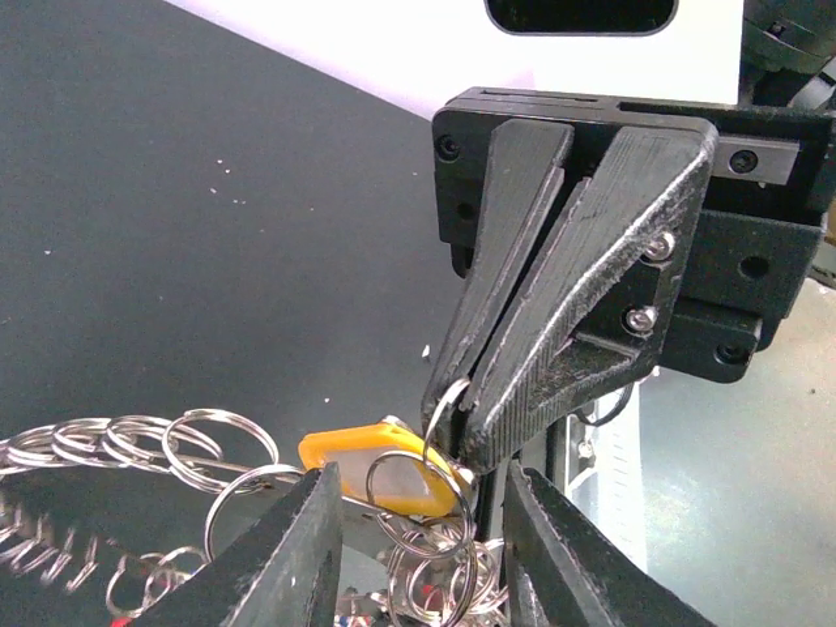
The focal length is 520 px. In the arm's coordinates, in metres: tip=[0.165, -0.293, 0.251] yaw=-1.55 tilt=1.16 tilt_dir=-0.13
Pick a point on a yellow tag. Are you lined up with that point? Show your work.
Yellow tag: pixel (366, 455)
Where the gripper would land if lowered vertically: (401, 517)
Error right in the image ~ -0.010 m
Error up in the image ~ 0.009 m
Image right, in the arm's axes = (cos(yaw), sin(yaw)) = (cos(-1.55), sin(-1.55)) = (0.021, -1.000)
Image up, in the arm's axes = (-sin(yaw), cos(yaw)) = (1.000, 0.021)
Move = error right * image right + error up * image up = -0.010 * (0.021, -1.000) + 0.009 * (1.000, 0.021) = (0.009, 0.010) m
Goal = tip + move = (0.165, -0.293) + (0.009, 0.010) = (0.174, -0.283) m
Distance to move = sqrt(0.009**2 + 0.010**2) = 0.013 m
Lined up (within 0.02 m)? 0.013 < 0.02, so yes
